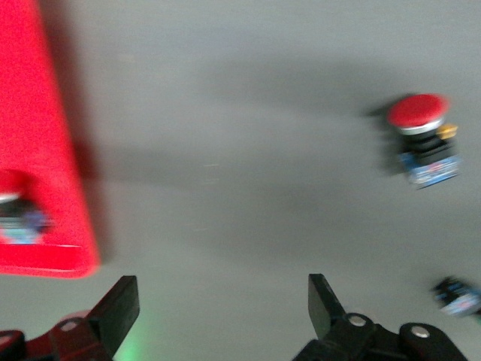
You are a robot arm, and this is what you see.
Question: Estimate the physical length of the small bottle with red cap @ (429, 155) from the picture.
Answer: The length of the small bottle with red cap @ (429, 155) is about 81 mm.

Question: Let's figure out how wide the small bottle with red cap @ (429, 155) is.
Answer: The width across the small bottle with red cap @ (429, 155) works out to 50 mm.

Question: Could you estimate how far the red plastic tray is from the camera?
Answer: The camera's distance to the red plastic tray comes out to 272 mm.

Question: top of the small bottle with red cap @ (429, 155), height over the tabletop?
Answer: Measured up from the tabletop, the highest point of the small bottle with red cap @ (429, 155) is at 27 mm.

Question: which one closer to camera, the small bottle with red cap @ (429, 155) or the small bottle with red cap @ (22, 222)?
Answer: Of the small bottle with red cap @ (429, 155) and the small bottle with red cap @ (22, 222), the one in front from the camera's view is the small bottle with red cap @ (429, 155).

